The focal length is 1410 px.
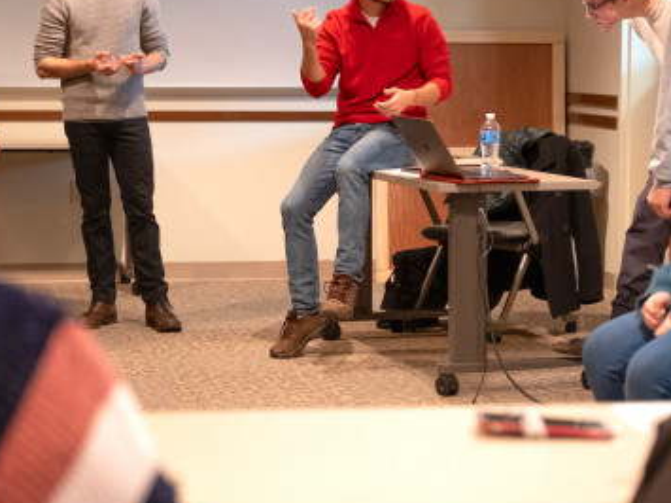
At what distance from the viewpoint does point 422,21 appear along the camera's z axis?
557cm

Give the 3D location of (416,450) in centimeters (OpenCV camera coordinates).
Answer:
(10, 24, 170)

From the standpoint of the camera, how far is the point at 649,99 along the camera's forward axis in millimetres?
6584

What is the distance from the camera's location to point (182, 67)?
708 centimetres

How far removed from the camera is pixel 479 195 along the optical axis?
15.3 ft

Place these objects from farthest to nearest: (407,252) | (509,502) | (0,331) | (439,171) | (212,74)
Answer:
(212,74) > (407,252) > (439,171) > (509,502) > (0,331)

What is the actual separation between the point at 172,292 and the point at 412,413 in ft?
16.7

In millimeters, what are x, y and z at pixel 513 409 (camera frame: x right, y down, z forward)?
(243, 216, 1928)

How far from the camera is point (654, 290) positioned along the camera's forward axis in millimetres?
3152

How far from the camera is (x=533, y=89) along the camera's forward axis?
743 cm

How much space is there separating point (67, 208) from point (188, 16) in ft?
3.73

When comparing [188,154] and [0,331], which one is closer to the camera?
[0,331]

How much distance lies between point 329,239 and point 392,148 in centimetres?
192

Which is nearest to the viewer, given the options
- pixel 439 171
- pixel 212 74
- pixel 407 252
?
pixel 439 171

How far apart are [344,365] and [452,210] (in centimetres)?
83

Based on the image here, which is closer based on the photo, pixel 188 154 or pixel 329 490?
pixel 329 490

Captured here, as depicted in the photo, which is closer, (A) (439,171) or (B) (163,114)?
(A) (439,171)

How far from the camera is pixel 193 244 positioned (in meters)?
7.25

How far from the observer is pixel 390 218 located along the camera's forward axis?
735 centimetres

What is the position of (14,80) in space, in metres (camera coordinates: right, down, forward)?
(-1.58, -0.84, 6.95)

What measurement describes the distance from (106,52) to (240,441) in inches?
159

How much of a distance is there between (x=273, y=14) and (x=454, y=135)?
115cm

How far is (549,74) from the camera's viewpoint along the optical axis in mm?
7440
